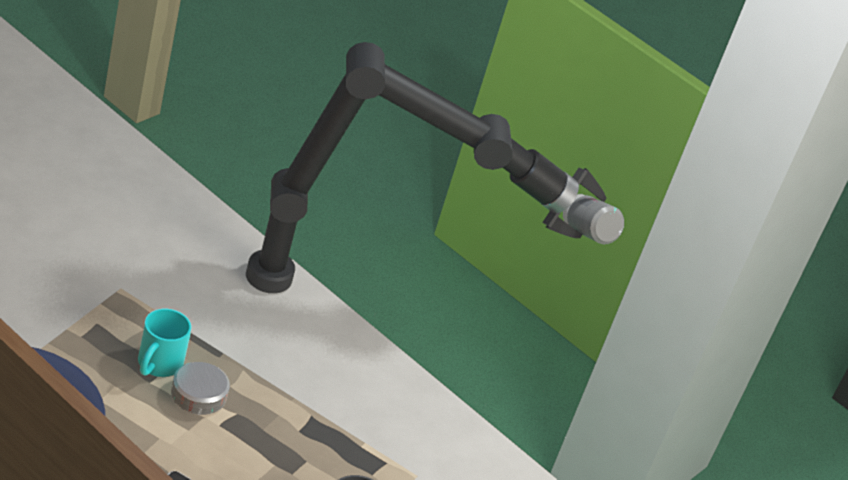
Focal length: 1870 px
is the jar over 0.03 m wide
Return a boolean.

true

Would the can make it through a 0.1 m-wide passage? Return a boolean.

true

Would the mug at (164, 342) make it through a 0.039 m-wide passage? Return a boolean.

false

